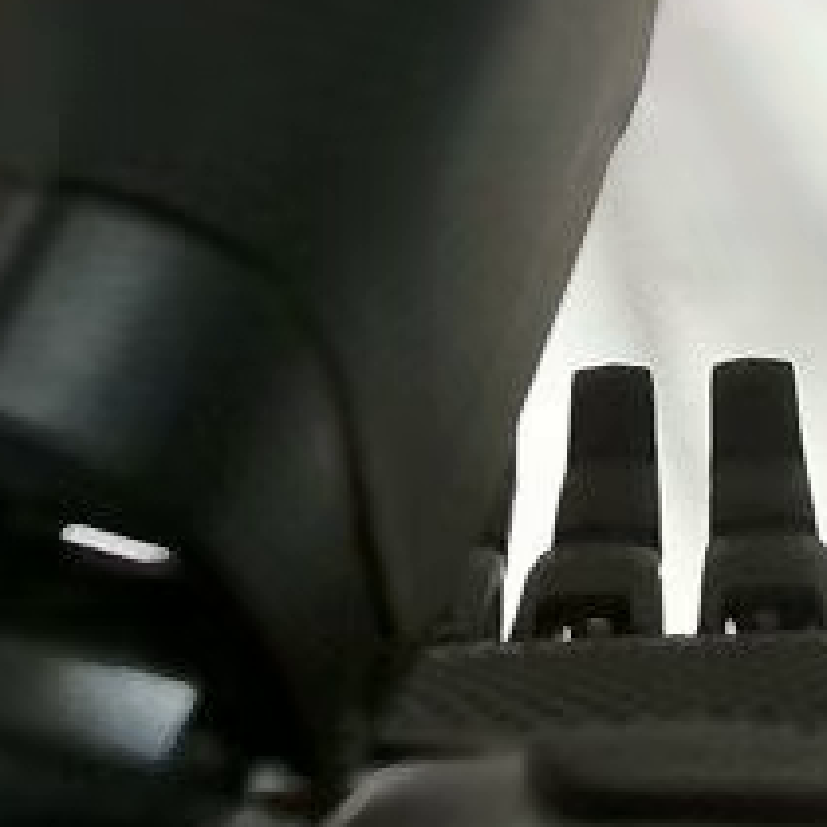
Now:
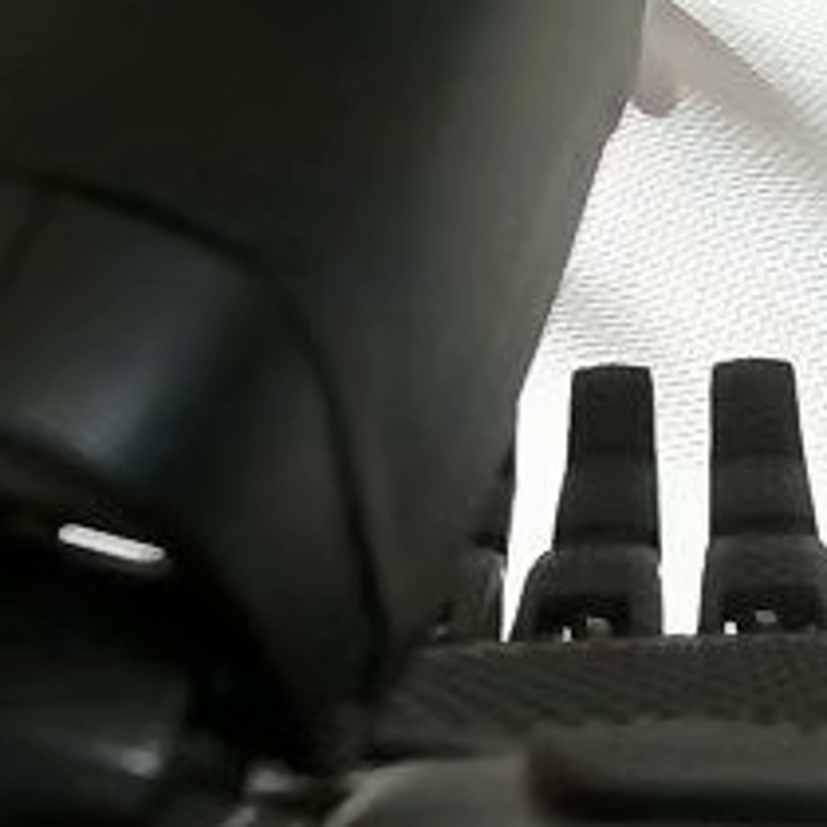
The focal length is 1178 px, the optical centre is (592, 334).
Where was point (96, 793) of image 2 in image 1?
on the gripper
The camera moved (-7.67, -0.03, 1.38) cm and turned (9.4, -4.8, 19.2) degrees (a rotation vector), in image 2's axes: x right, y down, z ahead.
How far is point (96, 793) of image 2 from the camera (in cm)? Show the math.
Same point in image 1: it moves with the camera, so can't triangulate
Estimated depth ≈ 5.3 cm
